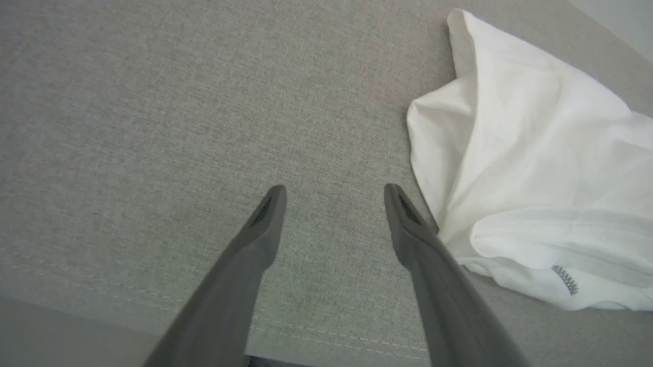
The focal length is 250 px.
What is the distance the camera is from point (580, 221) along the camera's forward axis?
164 millimetres

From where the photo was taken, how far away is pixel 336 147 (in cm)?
15.6

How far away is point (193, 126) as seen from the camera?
13.9cm

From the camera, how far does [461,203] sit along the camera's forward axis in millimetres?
155

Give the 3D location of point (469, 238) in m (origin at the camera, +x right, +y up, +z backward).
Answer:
(0.086, -0.038, -0.146)

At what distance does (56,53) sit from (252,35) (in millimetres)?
106

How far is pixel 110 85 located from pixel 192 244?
97mm

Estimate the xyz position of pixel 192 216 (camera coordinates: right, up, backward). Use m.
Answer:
(-0.070, -0.023, -0.133)

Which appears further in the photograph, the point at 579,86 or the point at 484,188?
the point at 579,86

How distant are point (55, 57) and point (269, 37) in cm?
11.7

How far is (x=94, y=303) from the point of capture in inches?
4.76

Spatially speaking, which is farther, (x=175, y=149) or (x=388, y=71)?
(x=388, y=71)

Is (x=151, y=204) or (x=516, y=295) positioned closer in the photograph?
(x=151, y=204)

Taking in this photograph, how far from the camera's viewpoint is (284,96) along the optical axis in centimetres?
15.5

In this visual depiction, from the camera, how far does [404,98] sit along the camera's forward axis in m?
0.179

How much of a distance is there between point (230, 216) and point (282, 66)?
0.321 ft

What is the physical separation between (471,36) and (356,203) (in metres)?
0.150

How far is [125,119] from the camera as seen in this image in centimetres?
13.1

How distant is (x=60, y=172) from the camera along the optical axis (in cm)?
12.0

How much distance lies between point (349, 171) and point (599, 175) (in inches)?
7.20

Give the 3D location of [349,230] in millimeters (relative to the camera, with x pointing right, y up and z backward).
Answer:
(15, -34, -150)
